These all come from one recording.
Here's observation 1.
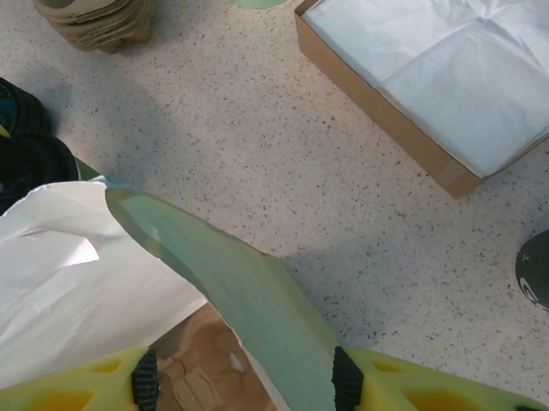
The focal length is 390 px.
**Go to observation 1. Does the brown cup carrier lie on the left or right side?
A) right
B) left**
B

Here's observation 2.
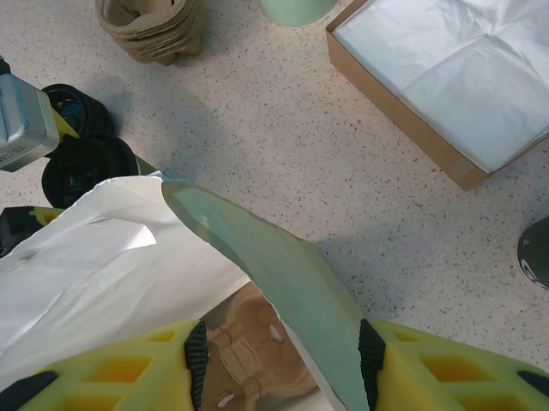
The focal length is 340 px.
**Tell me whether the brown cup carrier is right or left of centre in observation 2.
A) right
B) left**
B

